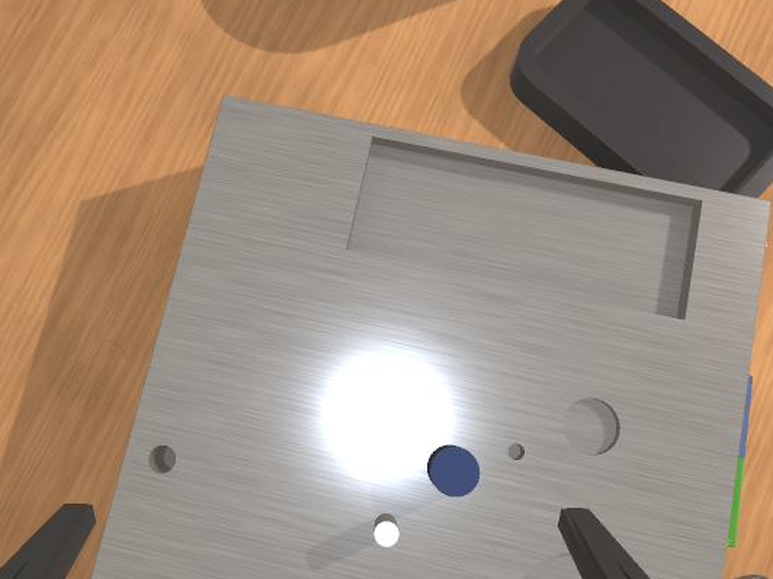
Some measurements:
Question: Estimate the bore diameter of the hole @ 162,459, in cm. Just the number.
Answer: 1

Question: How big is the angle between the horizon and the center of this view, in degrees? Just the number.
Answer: 78

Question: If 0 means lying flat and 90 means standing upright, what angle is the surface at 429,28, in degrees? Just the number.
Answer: 0

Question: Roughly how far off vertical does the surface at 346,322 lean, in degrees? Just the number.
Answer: 90

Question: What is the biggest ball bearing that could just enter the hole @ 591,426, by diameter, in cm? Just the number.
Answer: 2

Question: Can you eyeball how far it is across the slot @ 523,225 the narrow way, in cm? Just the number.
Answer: 4

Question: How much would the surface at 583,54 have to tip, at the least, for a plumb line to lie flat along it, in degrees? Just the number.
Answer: 90

